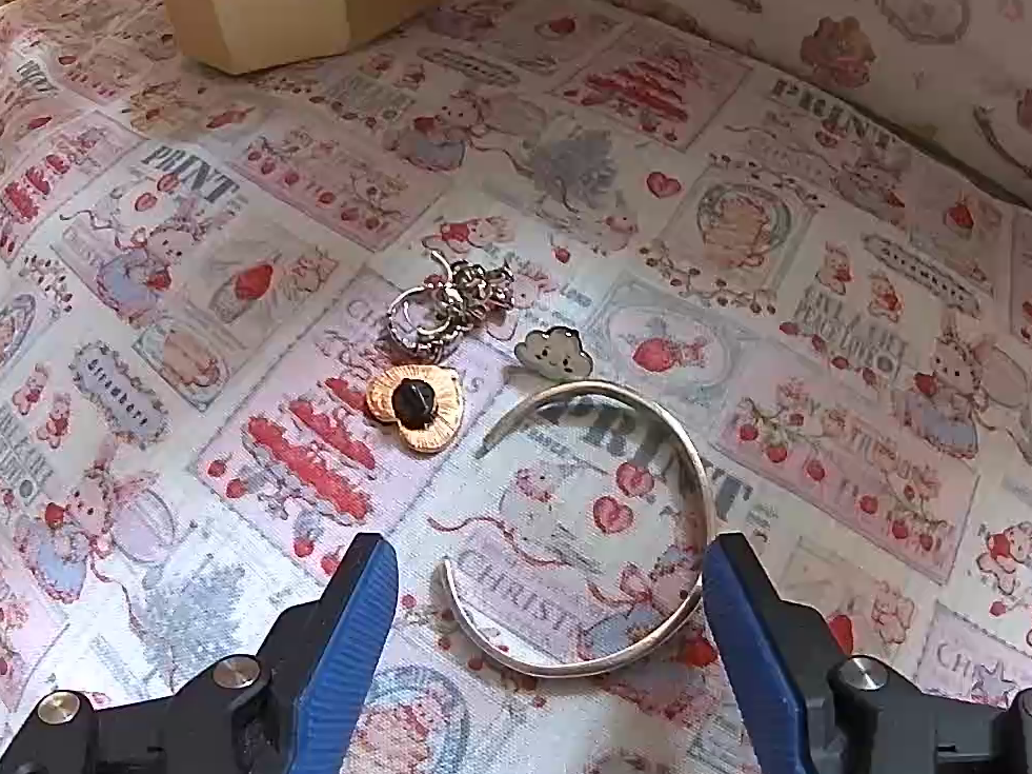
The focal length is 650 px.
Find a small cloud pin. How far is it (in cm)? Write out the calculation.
Position in the image: (552, 349)
Edge pixels: (518, 362), (585, 349)
Size in pixels = sqrt((585 - 518)**2 + (362 - 349)**2) = 68 px
Real size ~ 1.7 cm
Distance from the camera = focal length * real size / size in pixels = 650 * 1.7 / 68 = 16.2 cm
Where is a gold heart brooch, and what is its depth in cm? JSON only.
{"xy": [418, 407], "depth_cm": 14.9}
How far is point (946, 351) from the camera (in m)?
0.165
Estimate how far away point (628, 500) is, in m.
0.142
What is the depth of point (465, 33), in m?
0.236
